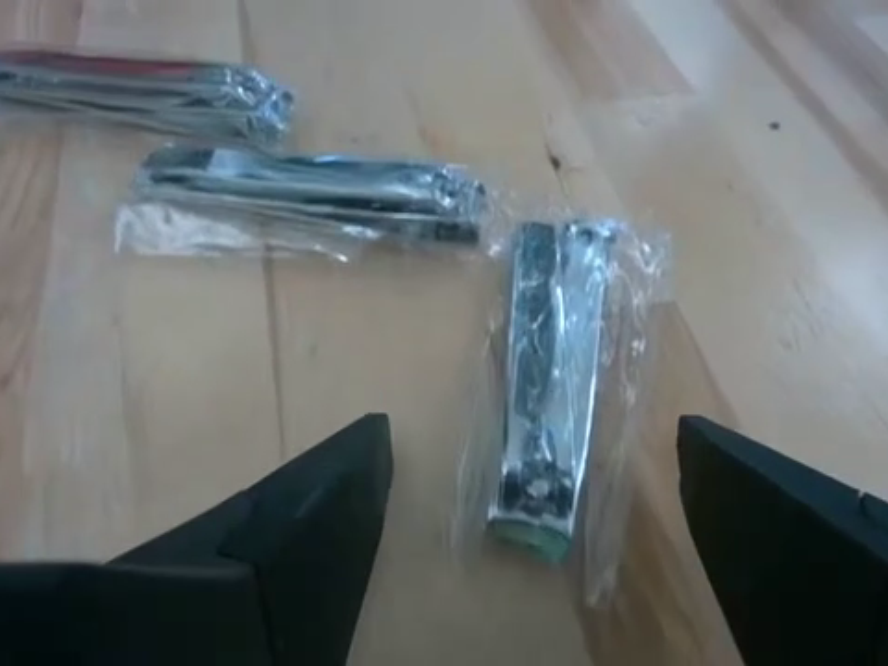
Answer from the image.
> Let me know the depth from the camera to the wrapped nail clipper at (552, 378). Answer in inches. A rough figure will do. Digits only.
5
